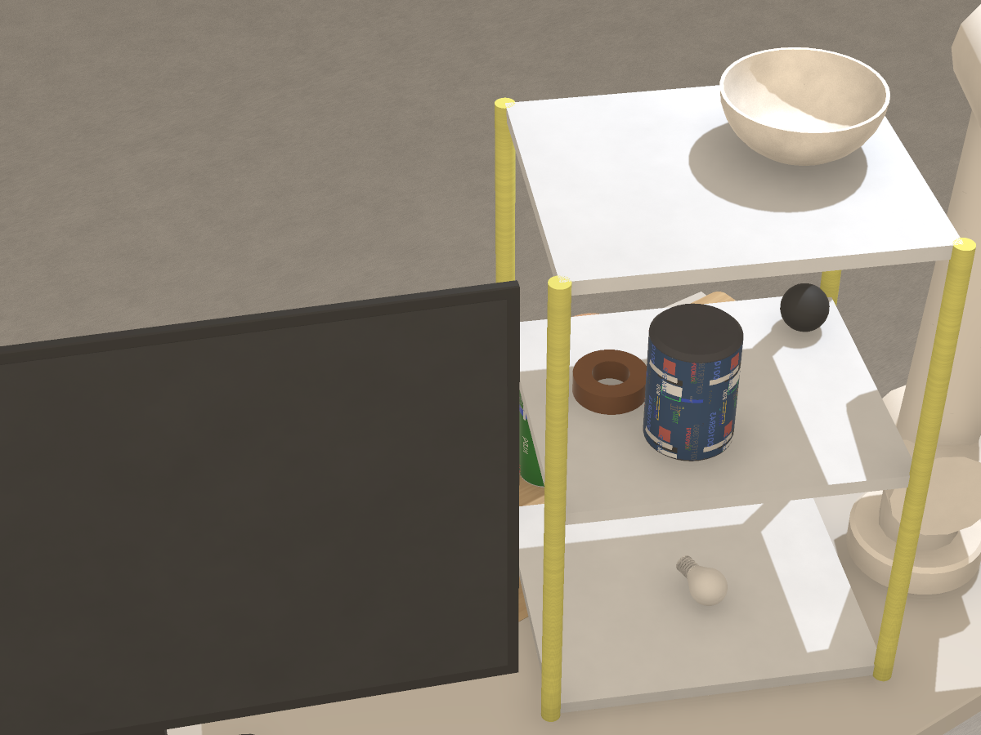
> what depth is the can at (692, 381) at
~1.40 m
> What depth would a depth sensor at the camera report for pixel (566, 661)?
~1.59 m
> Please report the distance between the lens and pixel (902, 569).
~1.50 m
